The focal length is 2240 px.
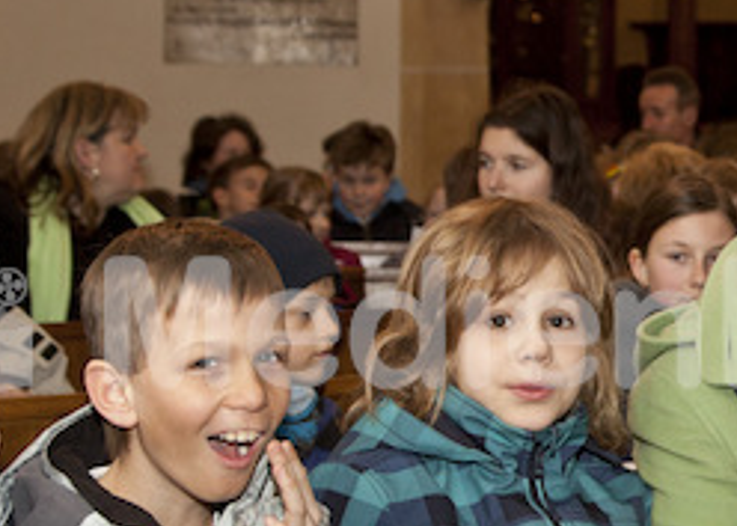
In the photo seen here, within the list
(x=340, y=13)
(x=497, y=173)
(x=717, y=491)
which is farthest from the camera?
(x=340, y=13)

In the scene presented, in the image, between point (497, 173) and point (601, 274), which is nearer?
point (601, 274)

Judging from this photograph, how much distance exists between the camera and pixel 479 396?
2.99 metres

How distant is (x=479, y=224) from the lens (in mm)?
3082

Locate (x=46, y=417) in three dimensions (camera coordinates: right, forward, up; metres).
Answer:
(-0.60, 4.20, -0.29)

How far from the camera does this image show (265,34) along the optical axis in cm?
1137

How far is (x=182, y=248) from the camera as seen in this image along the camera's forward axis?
9.18ft

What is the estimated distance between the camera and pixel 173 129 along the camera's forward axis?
11.4m

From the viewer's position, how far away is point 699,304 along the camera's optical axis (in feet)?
9.77

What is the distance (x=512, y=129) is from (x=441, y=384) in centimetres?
236

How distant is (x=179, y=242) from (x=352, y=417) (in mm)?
580

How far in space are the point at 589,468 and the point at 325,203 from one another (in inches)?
194

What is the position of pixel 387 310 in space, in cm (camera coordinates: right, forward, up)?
(3, 324, -7)

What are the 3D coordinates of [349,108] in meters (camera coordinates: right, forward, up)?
(-0.10, 11.48, 0.79)

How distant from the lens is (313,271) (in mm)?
4272

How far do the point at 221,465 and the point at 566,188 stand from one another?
108 inches

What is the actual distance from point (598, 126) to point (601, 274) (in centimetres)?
2510

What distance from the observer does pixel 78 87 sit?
21.5 feet

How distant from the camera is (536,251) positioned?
3034 millimetres

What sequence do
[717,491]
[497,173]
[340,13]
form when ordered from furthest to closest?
[340,13] → [497,173] → [717,491]

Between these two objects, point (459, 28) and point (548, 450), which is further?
point (459, 28)

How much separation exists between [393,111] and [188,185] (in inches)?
71.6

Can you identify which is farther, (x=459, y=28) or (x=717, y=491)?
(x=459, y=28)
